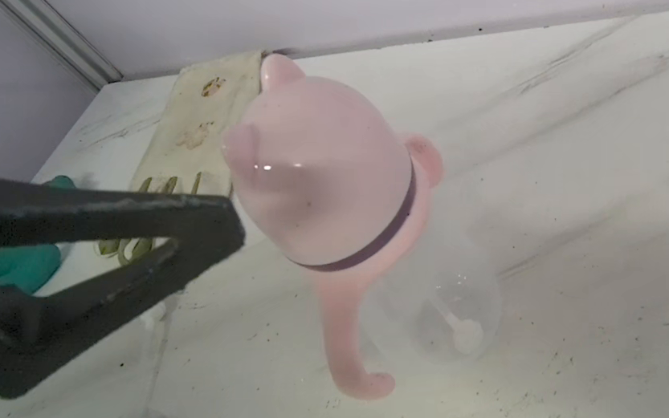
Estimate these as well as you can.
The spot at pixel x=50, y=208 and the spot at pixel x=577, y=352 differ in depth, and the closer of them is the spot at pixel x=50, y=208.
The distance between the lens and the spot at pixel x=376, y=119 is 22 cm.
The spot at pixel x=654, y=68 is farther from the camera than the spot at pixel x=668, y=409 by 11 cm.
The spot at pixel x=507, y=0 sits 47 cm from the camera.
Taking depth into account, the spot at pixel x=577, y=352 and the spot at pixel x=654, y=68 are 21 cm apart.
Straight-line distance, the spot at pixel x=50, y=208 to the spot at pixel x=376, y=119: 12 cm.
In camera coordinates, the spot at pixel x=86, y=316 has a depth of 16 cm.
